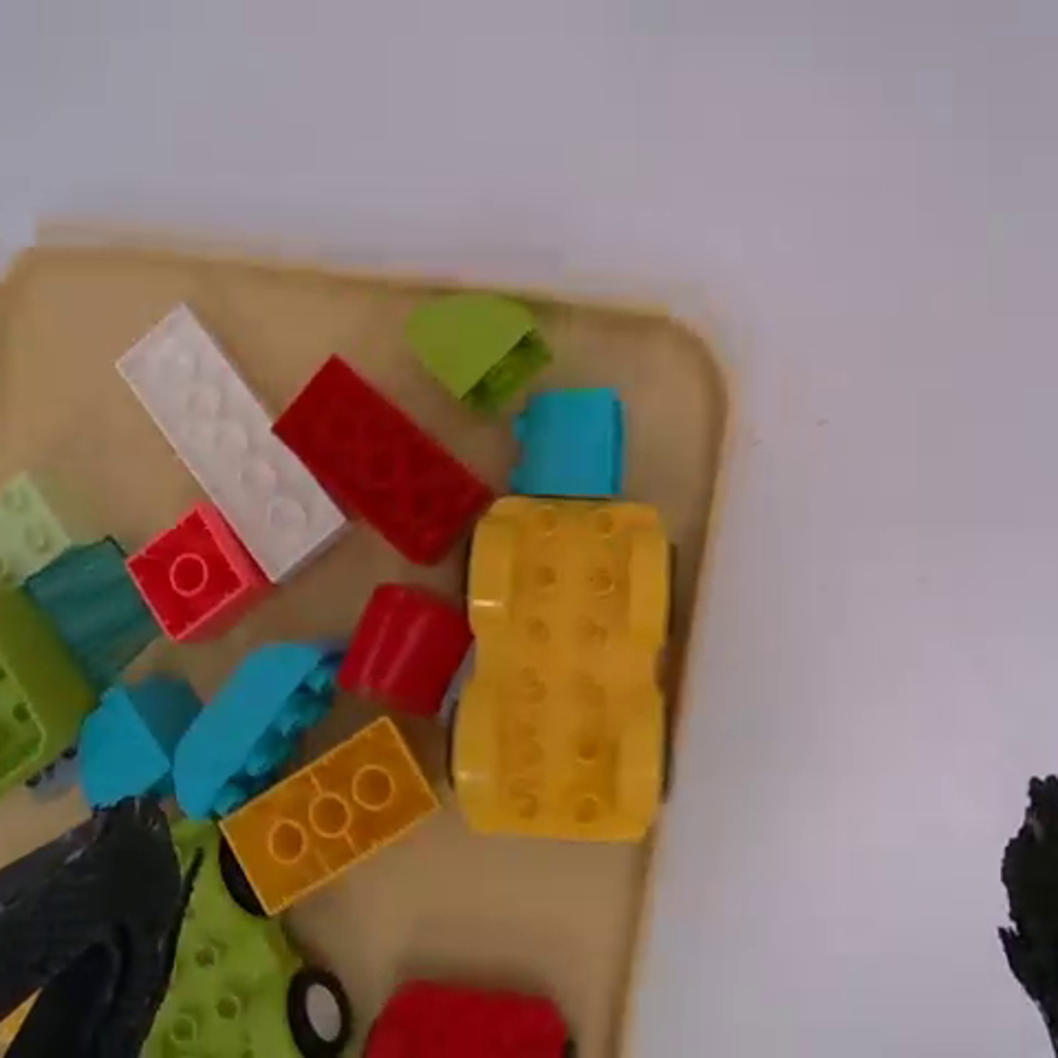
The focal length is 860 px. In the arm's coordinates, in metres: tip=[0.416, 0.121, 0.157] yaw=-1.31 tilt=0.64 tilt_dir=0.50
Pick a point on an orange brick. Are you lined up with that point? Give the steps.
Orange brick: pixel (331, 812)
Spot straight below the gripper: (687, 736)
Gap right in the image ≈ -0.107 m
Gap up in the image ≈ -0.022 m
Image right, in the arm's axes = (cos(yaw), sin(yaw)) = (cos(-1.31), sin(-1.31)) = (0.258, -0.966)
Image up, in the arm's axes = (-sin(yaw), cos(yaw)) = (0.966, 0.258)
Move = gap right × image right + gap up × image up = -0.107 × (0.258, -0.966) + (-0.022) × (0.966, 0.258) = (-0.049, 0.098) m
Target = tip + move = (0.416, 0.121) + (-0.049, 0.098) = (0.367, 0.219) m
Distance to move = √((-0.049)² + 0.098²) = 0.110 m
Lined up (within 0.02 m)? 0.110 ≥ 0.02, so no
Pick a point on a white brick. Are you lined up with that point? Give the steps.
White brick: pixel (232, 441)
Spot straight below the gripper: (687, 736)
Gap right in the image ≈ -0.148 m
Gap up in the image ≈ 0.097 m
Image right, in the arm's axes = (cos(yaw), sin(yaw)) = (cos(-1.31), sin(-1.31)) = (0.258, -0.966)
Image up, in the arm's axes = (-sin(yaw), cos(yaw)) = (0.966, 0.258)
Move = gap right × image right + gap up × image up = -0.148 × (0.258, -0.966) + 0.097 × (0.966, 0.258) = (0.056, 0.168) m
Target = tip + move = (0.416, 0.121) + (0.056, 0.168) = (0.472, 0.289) m
Distance to move = √(0.056² + 0.168²) = 0.177 m
Lined up (within 0.02 m)? 0.177 ≥ 0.02, so no
